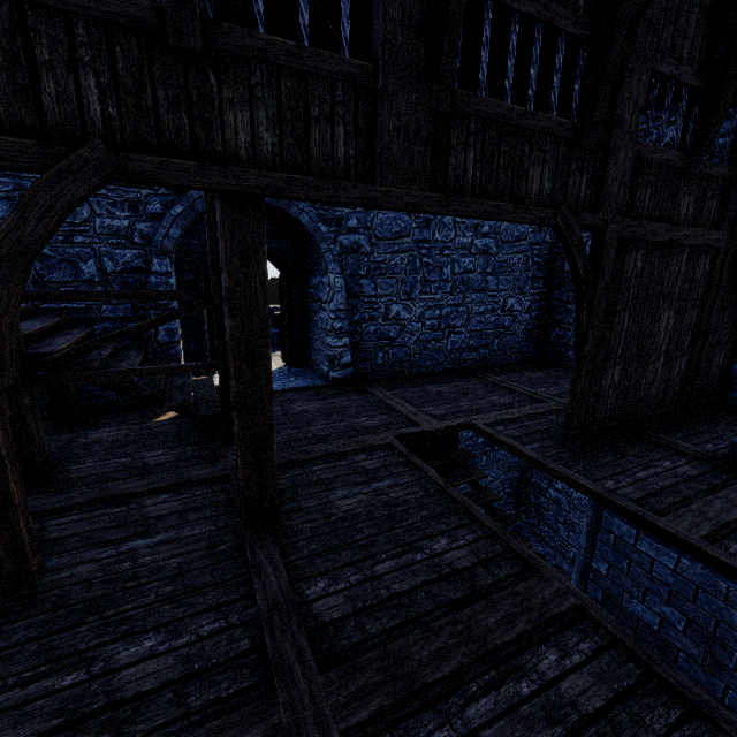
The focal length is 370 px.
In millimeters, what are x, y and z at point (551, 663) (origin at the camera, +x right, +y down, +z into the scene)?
(1194, 1932, 2410)

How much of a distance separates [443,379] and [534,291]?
3.90m

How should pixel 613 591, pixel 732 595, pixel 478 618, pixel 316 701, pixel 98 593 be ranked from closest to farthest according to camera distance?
pixel 316 701, pixel 478 618, pixel 98 593, pixel 732 595, pixel 613 591

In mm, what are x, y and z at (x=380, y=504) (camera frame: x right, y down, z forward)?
(132, 1487, 4016)

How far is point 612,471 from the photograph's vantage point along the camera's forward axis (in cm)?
482

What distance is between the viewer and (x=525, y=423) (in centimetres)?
633

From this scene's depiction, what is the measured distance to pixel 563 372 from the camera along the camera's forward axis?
9.66 meters

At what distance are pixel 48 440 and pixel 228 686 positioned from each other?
4953 millimetres

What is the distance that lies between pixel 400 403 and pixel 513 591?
14.1 ft

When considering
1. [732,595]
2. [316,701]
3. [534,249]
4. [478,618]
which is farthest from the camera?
[534,249]

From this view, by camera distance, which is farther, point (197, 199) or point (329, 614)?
point (197, 199)

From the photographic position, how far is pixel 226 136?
2672 millimetres

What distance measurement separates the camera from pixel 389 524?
371 centimetres

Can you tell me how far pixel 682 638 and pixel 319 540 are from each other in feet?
12.0

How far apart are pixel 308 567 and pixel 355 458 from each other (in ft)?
6.33

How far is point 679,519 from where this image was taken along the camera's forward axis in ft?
12.6

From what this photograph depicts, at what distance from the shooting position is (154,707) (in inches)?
83.6

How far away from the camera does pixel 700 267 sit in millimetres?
5758

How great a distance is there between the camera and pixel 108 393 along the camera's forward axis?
644cm

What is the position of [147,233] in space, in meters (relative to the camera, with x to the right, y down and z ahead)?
(-3.67, -2.25, 6.14)

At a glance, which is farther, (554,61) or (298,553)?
(554,61)

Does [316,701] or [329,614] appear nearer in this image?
[316,701]

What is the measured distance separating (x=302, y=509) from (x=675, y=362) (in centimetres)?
640
